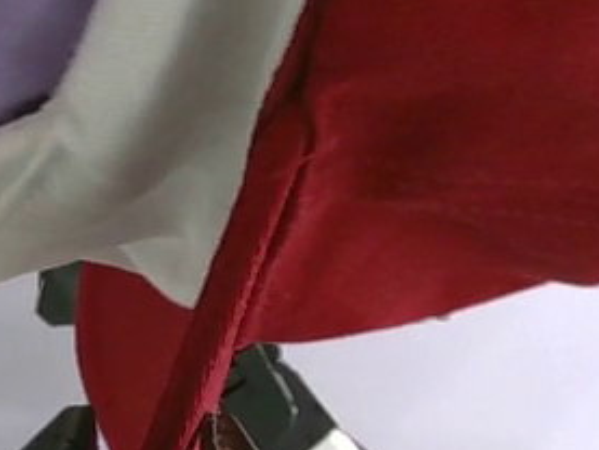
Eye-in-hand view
The estimated depth of the surface at (x=338, y=27) from the camera is 0.116 meters.
The white cap seen at (x=174, y=68) lies at roughly 0.108 meters from the camera.
The range from the camera to the surface at (x=375, y=431) is 0.826 meters.
Of the surface at (x=357, y=9) and the surface at (x=318, y=416), the more remote from the camera is the surface at (x=318, y=416).
From the surface at (x=208, y=120) to the white cap seen at (x=174, y=68) it is 0.013 meters.
Seen from the camera, the surface at (x=81, y=200) lies at a depth of 0.125 meters.
The surface at (x=208, y=120) appears at a camera distance of 0.119 meters.
The surface at (x=375, y=431) lies at a distance from the surface at (x=357, y=9) of about 0.749 meters.
